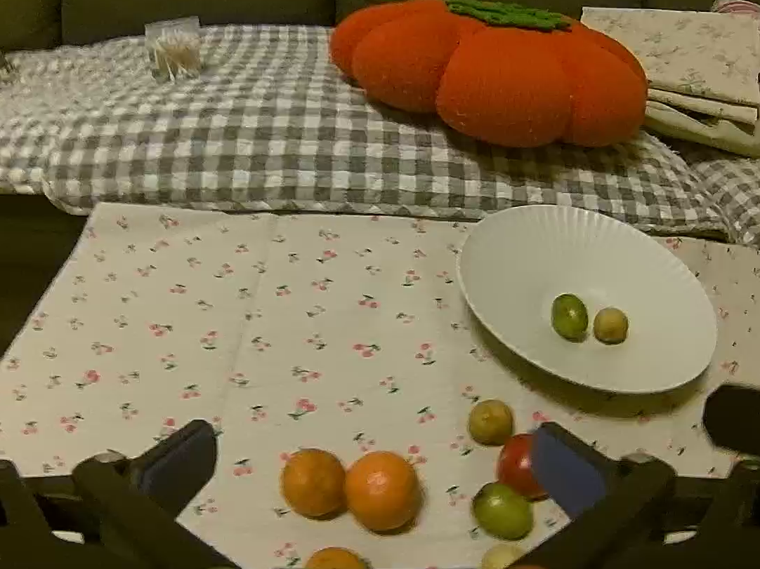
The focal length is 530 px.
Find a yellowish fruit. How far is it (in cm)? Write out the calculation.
Pixel: (492, 420)
Endpoints: (490, 399), (490, 444)
Span in pixels = 444 - 399 = 45 px
Physical span ≈ 2.7 cm
Depth = focal length * physical span / span in pixels = 530 * 2.7 / 45 = 31.8 cm
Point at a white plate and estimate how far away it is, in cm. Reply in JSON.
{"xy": [527, 255], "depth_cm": 42.3}
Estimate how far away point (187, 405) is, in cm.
31.9
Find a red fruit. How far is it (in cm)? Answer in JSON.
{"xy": [515, 462], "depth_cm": 27.5}
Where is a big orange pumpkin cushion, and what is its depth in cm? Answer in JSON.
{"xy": [503, 84], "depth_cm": 43.1}
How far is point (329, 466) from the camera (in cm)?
26.6
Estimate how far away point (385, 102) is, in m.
0.52
